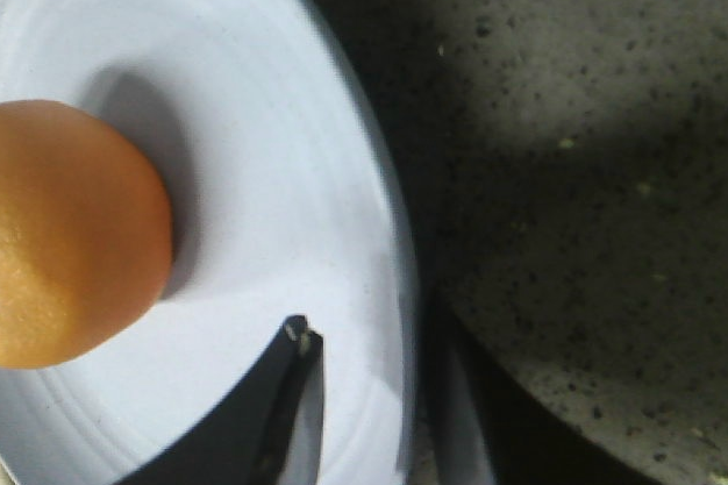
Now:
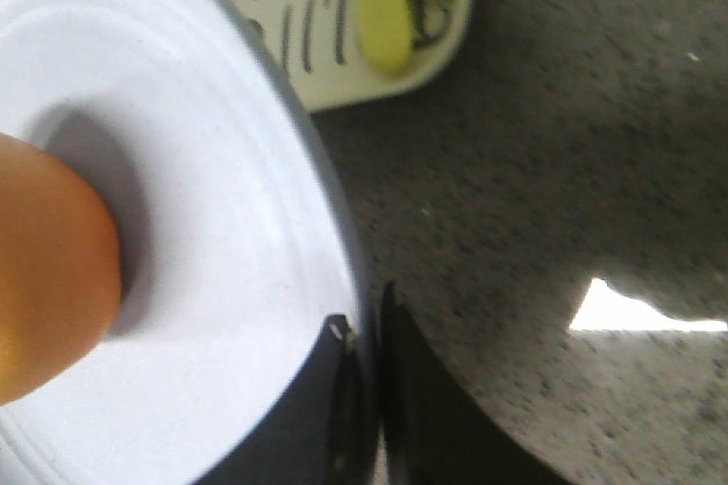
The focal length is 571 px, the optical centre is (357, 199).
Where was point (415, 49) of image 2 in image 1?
out of view
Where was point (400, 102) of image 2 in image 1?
out of view
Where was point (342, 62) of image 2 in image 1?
out of view
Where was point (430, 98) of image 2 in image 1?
out of view
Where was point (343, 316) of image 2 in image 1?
on the gripper
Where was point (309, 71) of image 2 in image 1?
out of view
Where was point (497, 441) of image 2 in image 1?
on the gripper
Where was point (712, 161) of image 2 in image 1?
out of view
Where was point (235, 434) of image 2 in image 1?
out of view
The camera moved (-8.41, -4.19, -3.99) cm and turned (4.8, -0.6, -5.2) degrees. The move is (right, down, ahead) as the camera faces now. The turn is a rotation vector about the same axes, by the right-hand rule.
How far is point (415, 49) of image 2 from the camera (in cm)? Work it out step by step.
Same point in image 1: out of view, so can't triangulate
Depth ~ 20.9 cm
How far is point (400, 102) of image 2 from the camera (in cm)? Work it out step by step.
Same point in image 1: out of view, so can't triangulate
Depth ~ 22.1 cm
